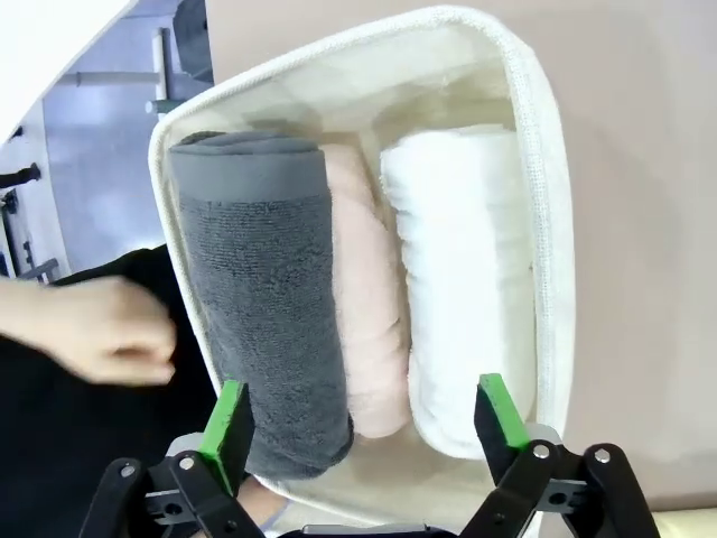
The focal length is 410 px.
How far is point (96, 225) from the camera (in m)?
1.870
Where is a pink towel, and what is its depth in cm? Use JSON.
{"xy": [372, 331], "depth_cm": 25.4}
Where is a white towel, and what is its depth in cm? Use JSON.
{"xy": [454, 187], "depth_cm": 18.9}
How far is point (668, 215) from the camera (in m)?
0.202
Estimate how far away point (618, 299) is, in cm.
23.2
